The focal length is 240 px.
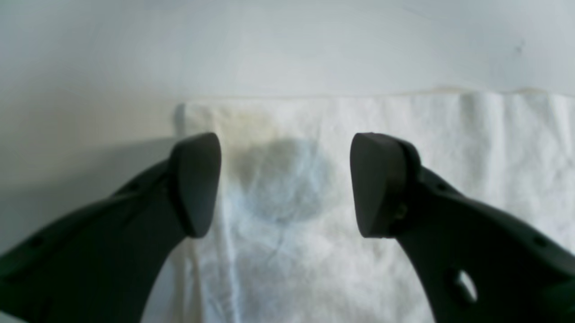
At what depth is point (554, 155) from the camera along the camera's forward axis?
0.503 ft

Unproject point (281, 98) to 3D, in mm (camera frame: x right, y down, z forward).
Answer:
(-6, -37, 136)

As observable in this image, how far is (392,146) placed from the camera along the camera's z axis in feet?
0.256

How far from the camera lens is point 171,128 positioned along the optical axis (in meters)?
0.129

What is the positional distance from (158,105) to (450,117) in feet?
0.551

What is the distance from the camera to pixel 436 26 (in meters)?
0.152

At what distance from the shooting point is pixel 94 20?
0.429 ft

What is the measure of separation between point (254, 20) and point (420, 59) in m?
0.102

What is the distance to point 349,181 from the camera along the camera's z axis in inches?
5.33

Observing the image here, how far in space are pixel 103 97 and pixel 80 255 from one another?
0.108m

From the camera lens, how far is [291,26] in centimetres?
14.1

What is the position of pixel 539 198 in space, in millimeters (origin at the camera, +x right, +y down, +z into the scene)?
(153, 21, 148)

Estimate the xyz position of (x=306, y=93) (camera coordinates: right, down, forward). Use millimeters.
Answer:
(8, -40, 138)

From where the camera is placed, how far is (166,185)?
0.075 metres

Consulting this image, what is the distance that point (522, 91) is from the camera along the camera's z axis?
0.155 meters

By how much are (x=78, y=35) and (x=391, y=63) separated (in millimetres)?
176

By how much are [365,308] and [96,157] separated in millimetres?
161

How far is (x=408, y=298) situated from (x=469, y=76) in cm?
13.8
